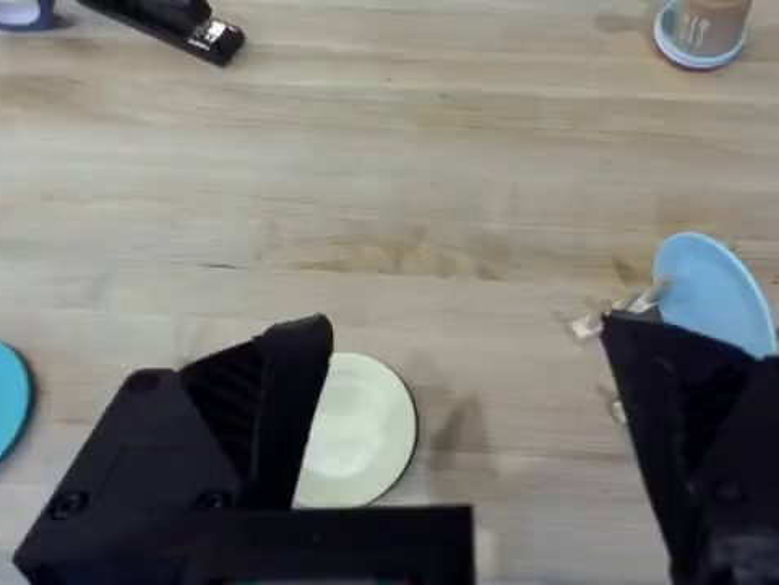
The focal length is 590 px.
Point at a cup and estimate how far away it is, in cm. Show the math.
Pixel: (700, 30)
Edges: (674, 28), (744, 28)
Span in pixels = 744 - 674 = 70 px
Actual span ~ 5.7 cm
Distance = focal length * actual span / span in pixels = 590 * 5.7 / 70 = 48.0 cm
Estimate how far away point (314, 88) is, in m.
0.554
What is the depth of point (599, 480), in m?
0.432
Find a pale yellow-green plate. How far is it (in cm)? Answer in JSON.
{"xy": [362, 426], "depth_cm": 44.5}
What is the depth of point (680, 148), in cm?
52.2
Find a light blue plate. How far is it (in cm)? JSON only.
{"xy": [716, 293], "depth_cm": 39.1}
